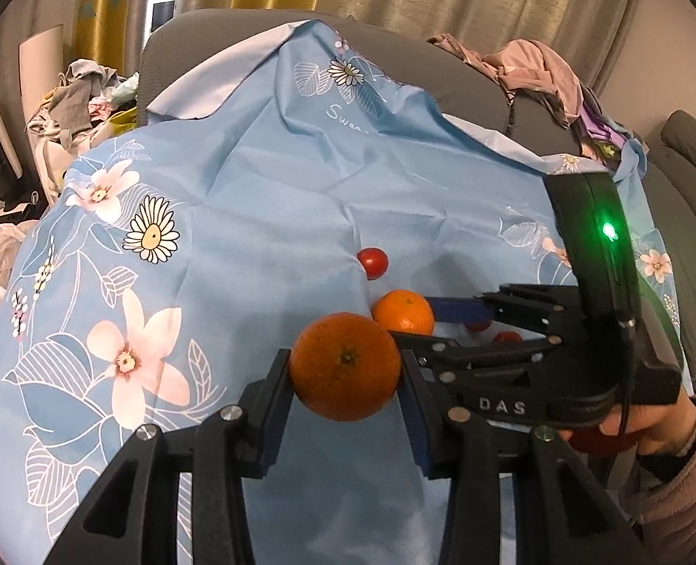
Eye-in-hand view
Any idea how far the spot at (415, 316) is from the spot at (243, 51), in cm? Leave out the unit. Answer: 46.1
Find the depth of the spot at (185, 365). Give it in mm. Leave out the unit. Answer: 158
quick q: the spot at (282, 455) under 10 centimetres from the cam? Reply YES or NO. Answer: NO
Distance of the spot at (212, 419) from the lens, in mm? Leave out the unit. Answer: 70
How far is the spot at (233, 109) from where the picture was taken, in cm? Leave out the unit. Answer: 37.0
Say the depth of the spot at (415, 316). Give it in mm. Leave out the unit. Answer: 188
